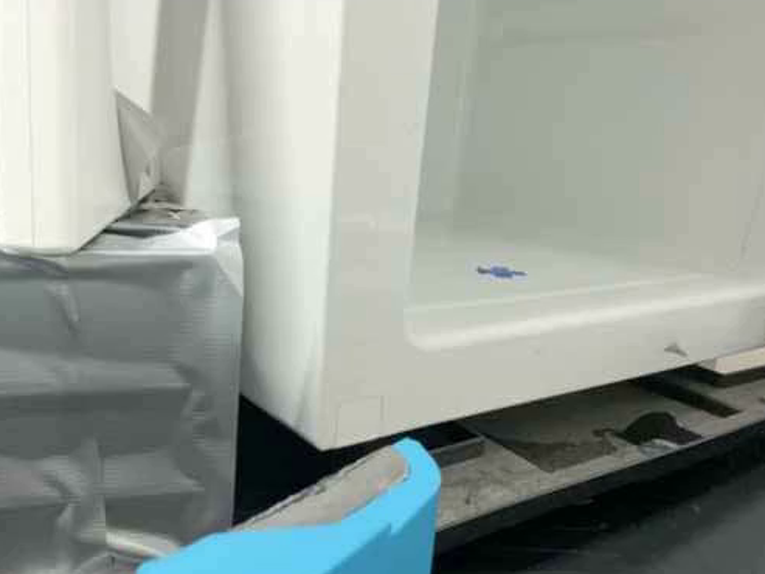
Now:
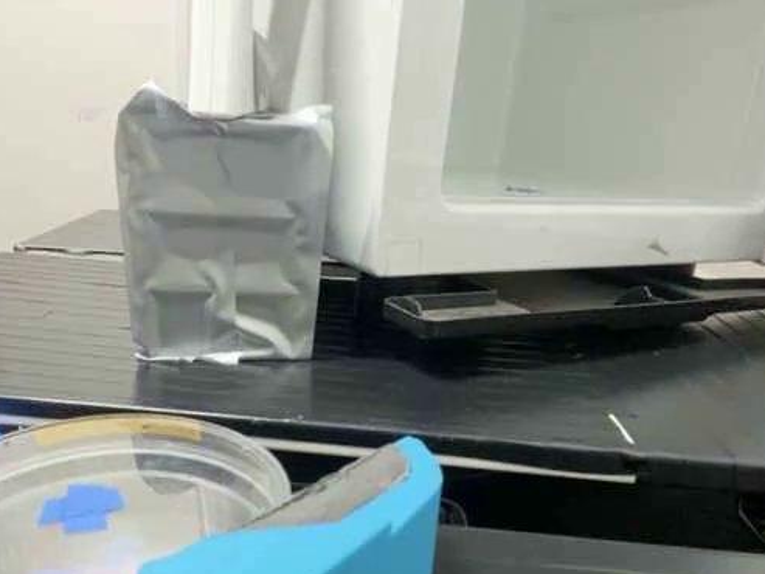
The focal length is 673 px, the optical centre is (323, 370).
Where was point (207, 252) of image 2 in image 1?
[52, 446]
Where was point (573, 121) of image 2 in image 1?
[538, 165]
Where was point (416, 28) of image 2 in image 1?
[362, 100]
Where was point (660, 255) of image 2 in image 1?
[679, 357]
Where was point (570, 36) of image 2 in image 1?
[530, 64]
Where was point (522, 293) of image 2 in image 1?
[518, 426]
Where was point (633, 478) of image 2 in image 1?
out of view
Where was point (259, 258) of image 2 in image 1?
[139, 448]
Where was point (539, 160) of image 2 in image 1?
[499, 207]
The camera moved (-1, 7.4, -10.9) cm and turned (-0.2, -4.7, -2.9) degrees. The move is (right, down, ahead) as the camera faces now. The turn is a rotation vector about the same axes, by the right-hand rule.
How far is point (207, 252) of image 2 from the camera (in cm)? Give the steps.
Match in image 1: (52, 446)
Lens distortion: small
Without the rotation = (52, 446) rotated by (0.2, 4.7, 2.9) degrees = (111, 429)
Shift in y = 429 − 252 = 177 px
Pixels from centre = 429 − 370 = 59 px
Depth = (focal length × move down − pixels from centre × move ahead) ÷ shift = (673 × 7.4 − 59 × (-10.9)) ÷ 177 = (4980.2 − (-643.1)) ÷ 177 = 5623.3 ÷ 177 = 31.8 cm
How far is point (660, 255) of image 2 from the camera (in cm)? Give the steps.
Match in image 1: (679, 357)
Lens distortion: small
Without the rotation = (679, 357) rotated by (0.2, 4.7, 2.9) degrees = (753, 374)
Shift in y = 374 − 255 = 119 px
Pixels from centre = 374 − 370 = 4 px
Depth = (focal length × move down − pixels from centre × move ahead) ÷ shift = (673 × 7.4 − 4 × (-10.9)) ÷ 119 = (4980.2 − (-43.6)) ÷ 119 = 5023.8 ÷ 119 = 42.2 cm
